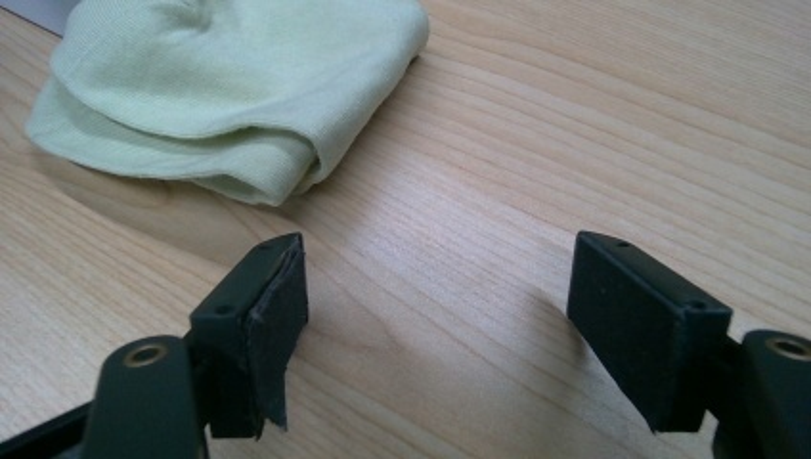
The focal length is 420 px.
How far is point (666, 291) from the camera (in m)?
0.066
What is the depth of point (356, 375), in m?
0.100
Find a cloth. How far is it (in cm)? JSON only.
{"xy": [219, 92], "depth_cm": 12.3}
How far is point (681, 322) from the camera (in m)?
0.062
